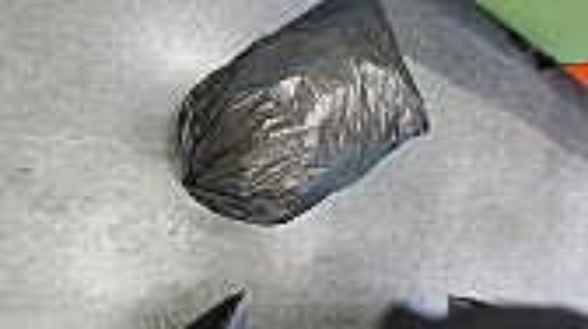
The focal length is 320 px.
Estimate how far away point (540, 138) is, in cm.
97.9
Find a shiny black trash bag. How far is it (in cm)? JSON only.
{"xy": [302, 117], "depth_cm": 36.8}
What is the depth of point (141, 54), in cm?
50.9
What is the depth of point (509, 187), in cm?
92.2
